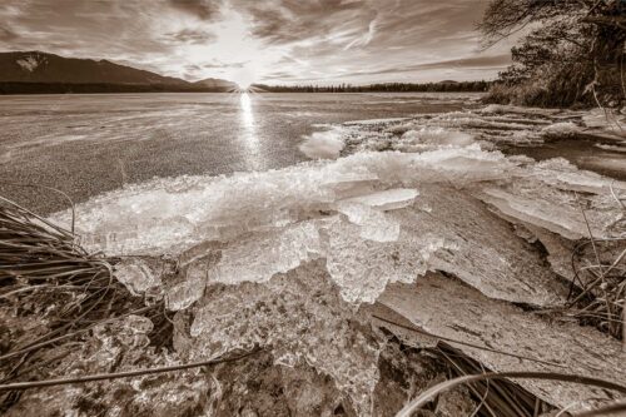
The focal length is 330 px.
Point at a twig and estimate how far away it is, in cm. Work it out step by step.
Position in the image: (467, 342)
Endpoints: (372, 314), (565, 367)
Apparent span = √((565 − 372)² + (367 − 314)²) = 200 px
Actual span ≈ 38.0 cm
Depth = focal length × actual span / apparent span = 330 × 38.0 / 200 = 62.7 cm
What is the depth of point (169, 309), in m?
0.68
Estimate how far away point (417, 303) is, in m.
0.69
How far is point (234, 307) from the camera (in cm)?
67.0
